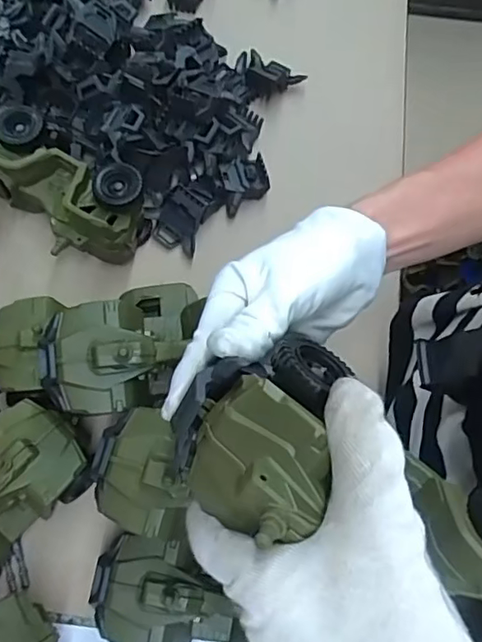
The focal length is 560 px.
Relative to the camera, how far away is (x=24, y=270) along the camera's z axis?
545 millimetres

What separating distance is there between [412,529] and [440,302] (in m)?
0.256

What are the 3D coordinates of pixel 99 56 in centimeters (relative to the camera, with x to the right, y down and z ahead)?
(-14.4, -27.0, 57.2)

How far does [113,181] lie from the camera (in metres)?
0.492

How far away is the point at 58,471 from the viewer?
16.18 inches

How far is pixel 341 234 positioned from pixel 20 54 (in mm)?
430

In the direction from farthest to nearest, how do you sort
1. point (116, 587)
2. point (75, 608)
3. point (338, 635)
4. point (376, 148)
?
point (376, 148) → point (75, 608) → point (116, 587) → point (338, 635)

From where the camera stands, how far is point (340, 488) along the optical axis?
21.8 centimetres

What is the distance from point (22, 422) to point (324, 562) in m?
0.292

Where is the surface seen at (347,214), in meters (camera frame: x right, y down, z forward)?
(0.059, -0.058, 0.310)

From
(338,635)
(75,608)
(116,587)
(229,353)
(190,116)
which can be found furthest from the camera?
(190,116)

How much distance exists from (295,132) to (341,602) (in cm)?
67.9

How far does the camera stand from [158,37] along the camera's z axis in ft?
1.988

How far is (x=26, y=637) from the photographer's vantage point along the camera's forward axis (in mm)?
380

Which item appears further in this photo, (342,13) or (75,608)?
(342,13)

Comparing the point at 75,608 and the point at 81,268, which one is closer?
the point at 75,608

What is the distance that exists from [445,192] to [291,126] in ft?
1.594

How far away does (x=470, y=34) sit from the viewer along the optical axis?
1.512 metres

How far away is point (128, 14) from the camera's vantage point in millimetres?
603

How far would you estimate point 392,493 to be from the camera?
209mm

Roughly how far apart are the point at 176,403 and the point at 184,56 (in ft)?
1.393

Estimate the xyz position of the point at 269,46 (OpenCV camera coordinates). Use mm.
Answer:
(36, -348, 717)

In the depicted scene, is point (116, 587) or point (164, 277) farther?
point (164, 277)
